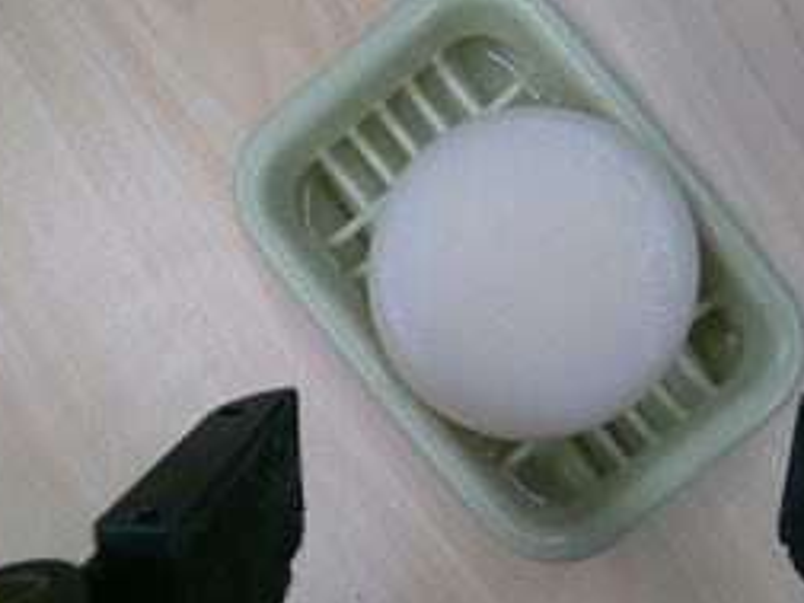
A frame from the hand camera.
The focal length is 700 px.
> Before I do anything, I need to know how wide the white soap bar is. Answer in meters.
0.062 metres
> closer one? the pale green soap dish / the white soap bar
the white soap bar
